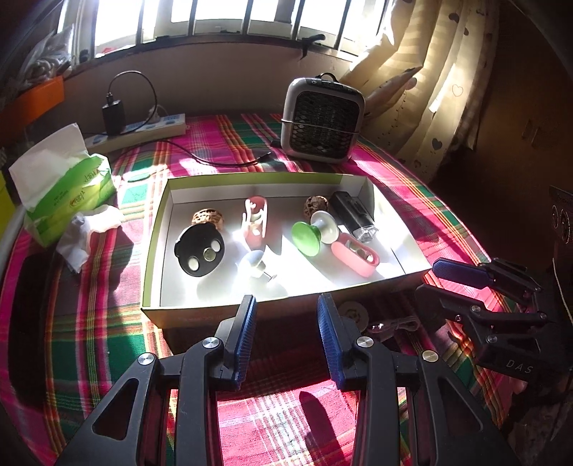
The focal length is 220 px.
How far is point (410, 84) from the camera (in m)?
0.522
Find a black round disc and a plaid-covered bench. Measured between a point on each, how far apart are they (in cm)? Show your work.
Black round disc: at (199, 251), depth: about 16.6 cm
Plaid-covered bench: at (107, 343), depth: about 11.8 cm
Gap across the image: about 10.2 cm
Depth gap = 16.6 - 11.8 = 4.8 cm
Distance = sqrt(gap across the image^2 + depth gap^2) = sqrt(10.2^2 + 4.8^2) = 11.3 cm
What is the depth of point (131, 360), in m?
0.116
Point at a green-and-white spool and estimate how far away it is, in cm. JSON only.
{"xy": [315, 231], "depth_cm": 19.4}
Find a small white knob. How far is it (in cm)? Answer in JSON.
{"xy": [254, 264], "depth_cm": 16.3}
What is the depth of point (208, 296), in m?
0.163
